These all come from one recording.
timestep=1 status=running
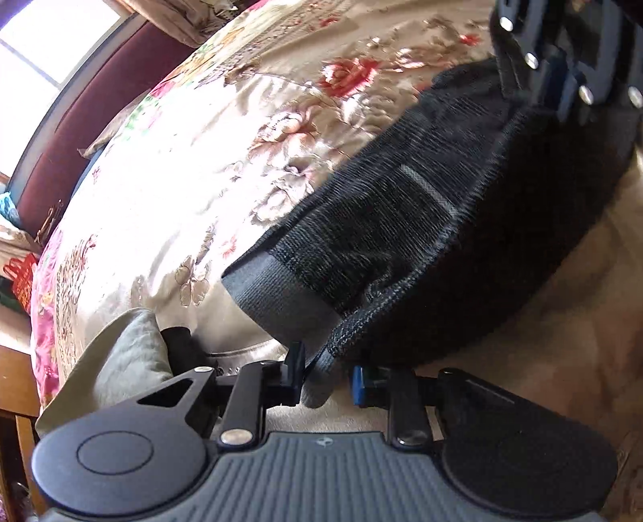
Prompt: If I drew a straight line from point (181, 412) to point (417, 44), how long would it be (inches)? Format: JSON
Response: {"result_in": 18}

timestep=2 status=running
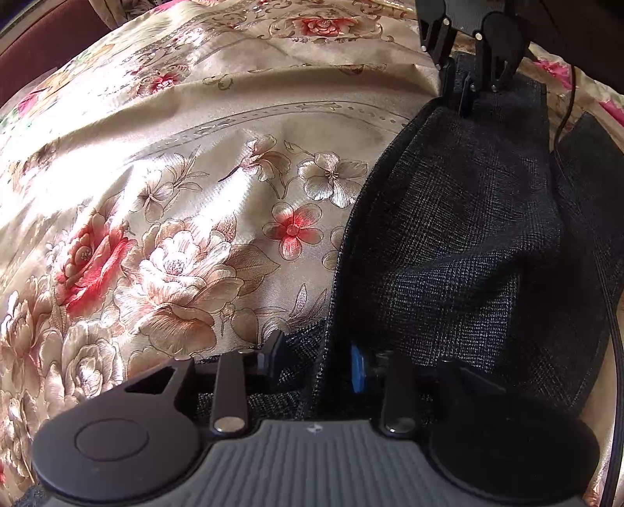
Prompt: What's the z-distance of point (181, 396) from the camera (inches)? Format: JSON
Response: {"result_in": 3}

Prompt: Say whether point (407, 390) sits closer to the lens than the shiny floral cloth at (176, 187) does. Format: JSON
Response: {"result": true}

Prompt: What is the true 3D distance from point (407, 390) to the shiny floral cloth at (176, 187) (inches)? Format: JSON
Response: {"result_in": 9}

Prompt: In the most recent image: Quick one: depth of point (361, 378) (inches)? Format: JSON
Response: {"result_in": 4}

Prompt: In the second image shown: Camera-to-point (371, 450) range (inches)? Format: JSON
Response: {"result_in": 2}

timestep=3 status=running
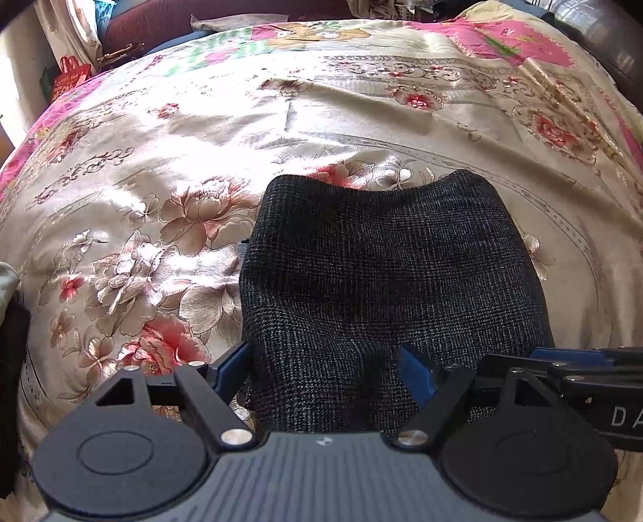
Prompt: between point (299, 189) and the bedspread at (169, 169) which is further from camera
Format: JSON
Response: {"result": "bedspread at (169, 169)"}

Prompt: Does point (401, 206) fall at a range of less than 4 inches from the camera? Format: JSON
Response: {"result": false}

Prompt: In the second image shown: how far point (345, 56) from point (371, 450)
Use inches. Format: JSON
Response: {"result_in": 16}

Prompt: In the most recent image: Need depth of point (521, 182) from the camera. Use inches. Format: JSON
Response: {"result_in": 12}

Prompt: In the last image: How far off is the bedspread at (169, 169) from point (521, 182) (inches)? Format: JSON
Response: {"result_in": 17}

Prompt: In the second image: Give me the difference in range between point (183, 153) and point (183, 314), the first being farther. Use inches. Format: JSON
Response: {"result_in": 2}

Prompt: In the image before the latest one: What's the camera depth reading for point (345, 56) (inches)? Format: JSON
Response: {"result_in": 12}

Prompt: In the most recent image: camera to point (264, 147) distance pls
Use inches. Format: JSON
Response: {"result_in": 13}

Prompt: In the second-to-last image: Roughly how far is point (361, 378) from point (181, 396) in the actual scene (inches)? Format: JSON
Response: {"result_in": 2}

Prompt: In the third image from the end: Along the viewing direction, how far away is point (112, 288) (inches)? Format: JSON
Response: {"result_in": 14}

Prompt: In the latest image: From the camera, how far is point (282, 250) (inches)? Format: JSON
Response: {"result_in": 7}

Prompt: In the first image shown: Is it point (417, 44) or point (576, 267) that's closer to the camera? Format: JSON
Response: {"result": "point (576, 267)"}

